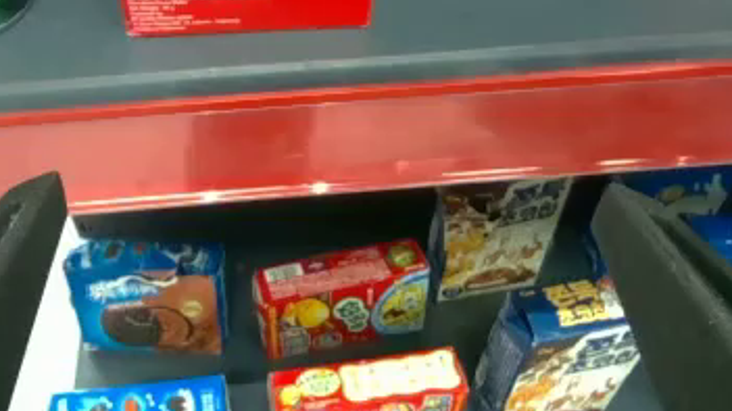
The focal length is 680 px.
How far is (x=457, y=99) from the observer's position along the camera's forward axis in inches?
10.19

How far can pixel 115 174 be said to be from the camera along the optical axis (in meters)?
0.245

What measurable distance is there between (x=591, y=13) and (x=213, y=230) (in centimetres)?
41.8

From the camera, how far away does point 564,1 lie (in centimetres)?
29.7

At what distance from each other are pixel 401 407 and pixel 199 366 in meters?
0.191

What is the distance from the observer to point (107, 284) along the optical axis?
0.552 metres

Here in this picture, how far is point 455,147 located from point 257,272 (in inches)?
13.46

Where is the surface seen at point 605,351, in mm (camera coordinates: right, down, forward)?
(170, 106, 512)

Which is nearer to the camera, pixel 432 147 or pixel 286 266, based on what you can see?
pixel 432 147

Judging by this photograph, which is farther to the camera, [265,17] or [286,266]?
[286,266]

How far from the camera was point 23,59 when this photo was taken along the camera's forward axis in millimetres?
248

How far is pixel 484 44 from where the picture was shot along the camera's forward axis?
271 millimetres

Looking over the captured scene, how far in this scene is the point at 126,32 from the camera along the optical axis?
26.4 centimetres

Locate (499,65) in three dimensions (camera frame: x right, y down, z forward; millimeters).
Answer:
(49, -52, 268)

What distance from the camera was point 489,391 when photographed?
1.863 feet

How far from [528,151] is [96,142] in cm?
16.3

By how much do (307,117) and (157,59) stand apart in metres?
0.062

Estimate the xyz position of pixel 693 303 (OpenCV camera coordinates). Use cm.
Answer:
(4.7, 1.4, 10.4)

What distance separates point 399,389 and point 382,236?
0.171 m

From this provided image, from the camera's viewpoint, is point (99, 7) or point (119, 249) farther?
point (119, 249)

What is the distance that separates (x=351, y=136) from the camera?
10.12 inches
